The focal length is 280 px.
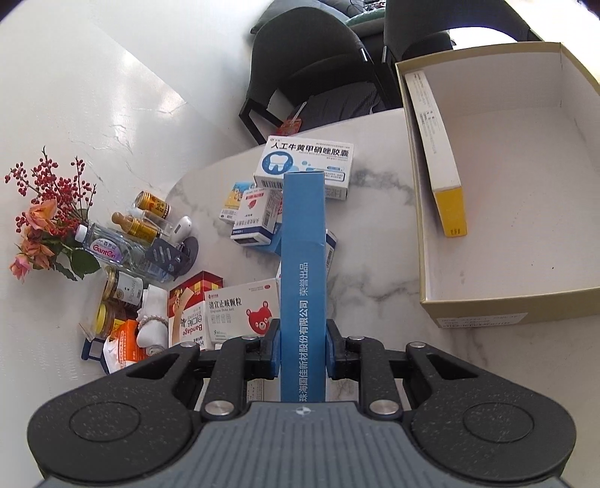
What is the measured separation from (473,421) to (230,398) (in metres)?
0.058

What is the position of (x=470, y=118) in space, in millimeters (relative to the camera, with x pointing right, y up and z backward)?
(235, 198, -304)

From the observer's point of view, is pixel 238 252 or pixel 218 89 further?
pixel 218 89

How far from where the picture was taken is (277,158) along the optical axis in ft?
1.230

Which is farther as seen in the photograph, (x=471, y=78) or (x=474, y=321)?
(x=471, y=78)

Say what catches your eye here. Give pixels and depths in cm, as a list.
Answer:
- blue box [303, 270]: 12.4 cm

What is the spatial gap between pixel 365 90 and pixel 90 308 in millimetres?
1103

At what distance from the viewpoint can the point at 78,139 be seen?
479 mm

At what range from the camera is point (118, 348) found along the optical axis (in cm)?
45.2

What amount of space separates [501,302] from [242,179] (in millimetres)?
497

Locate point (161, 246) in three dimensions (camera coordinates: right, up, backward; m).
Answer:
(-0.262, 0.026, -0.475)

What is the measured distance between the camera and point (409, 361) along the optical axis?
0.285 feet

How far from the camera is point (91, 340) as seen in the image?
18.05 inches

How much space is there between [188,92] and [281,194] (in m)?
0.657

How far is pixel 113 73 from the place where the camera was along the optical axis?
0.519m

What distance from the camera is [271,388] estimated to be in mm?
335

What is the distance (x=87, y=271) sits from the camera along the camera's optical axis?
420 millimetres

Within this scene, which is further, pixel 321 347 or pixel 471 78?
pixel 471 78
